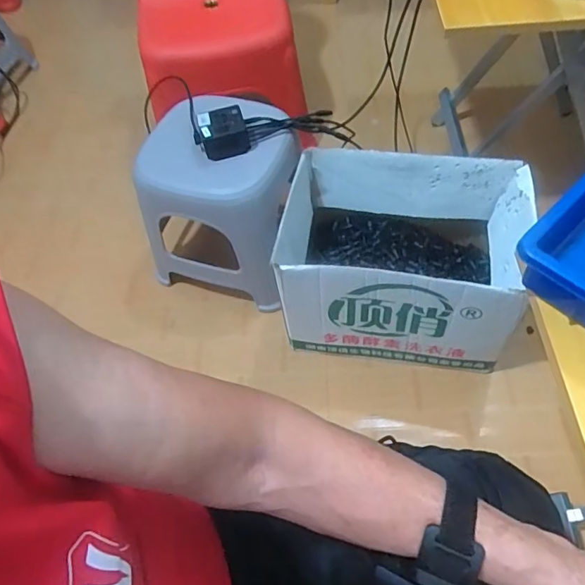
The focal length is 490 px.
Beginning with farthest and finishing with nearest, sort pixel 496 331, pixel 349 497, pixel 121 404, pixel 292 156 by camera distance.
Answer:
pixel 292 156 > pixel 496 331 > pixel 349 497 > pixel 121 404

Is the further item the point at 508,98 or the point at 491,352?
the point at 508,98

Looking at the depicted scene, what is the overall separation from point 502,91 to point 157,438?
4.445ft

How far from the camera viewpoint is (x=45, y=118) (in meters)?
1.62

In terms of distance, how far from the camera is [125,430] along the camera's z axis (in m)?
0.25

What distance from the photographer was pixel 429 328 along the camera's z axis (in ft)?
2.69

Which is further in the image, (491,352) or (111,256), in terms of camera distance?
(111,256)

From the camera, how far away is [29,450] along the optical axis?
214mm

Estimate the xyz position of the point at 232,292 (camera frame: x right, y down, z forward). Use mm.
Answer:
(-127, -1, 1051)

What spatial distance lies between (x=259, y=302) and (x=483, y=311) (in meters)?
0.46

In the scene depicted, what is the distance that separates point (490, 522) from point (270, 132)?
757 mm

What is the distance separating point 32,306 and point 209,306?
85.4 cm

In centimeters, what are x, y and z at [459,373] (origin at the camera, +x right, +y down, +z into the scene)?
(31.9, 15.5, 93.2)

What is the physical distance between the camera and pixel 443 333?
82.7 cm

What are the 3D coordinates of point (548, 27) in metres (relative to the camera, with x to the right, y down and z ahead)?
(0.362, -0.375, 0.678)

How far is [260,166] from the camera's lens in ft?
2.83

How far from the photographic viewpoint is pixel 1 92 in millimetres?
1527

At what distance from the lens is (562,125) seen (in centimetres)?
127.1

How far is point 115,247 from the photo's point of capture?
1.39 metres

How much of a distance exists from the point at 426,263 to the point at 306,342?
278 mm

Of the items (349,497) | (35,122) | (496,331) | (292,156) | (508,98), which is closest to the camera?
(349,497)

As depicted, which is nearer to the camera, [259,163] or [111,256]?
[259,163]

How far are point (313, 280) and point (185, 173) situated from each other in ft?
0.97
